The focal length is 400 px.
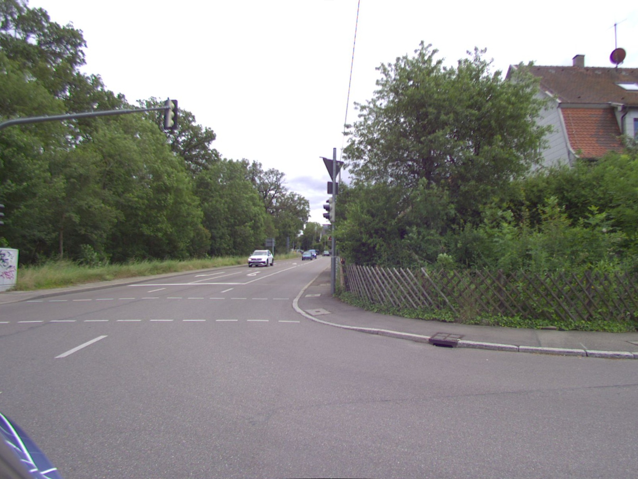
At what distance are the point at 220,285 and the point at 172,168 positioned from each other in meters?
24.5

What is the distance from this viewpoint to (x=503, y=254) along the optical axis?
30.5 ft

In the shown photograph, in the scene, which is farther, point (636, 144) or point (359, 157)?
point (636, 144)

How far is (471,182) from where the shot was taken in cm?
1121

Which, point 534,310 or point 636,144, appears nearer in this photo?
point 534,310

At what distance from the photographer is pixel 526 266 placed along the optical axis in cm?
860

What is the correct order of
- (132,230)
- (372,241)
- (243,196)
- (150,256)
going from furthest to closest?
(243,196) > (150,256) > (132,230) > (372,241)

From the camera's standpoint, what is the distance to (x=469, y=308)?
819cm

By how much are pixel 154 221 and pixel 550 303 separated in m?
33.1

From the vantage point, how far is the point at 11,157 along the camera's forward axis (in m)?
18.4

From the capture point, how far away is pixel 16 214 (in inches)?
758

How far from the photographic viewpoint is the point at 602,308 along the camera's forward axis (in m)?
7.32

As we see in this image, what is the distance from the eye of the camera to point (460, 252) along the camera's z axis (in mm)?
10014

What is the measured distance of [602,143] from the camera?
1795 cm

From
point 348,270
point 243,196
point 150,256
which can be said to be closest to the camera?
point 348,270

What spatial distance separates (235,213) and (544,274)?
52.6 meters

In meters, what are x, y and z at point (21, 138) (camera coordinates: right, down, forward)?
(-13.61, -4.48, 18.64)

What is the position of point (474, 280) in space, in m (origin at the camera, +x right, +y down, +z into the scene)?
(3.25, 0.83, 8.18)

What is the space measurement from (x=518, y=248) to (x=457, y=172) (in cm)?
387

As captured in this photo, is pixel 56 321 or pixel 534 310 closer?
pixel 534 310

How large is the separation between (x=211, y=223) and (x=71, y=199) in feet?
89.6

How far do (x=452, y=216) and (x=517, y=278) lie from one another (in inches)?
154

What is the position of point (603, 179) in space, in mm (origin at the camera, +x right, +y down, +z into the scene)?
(8179, -1683, 11147)
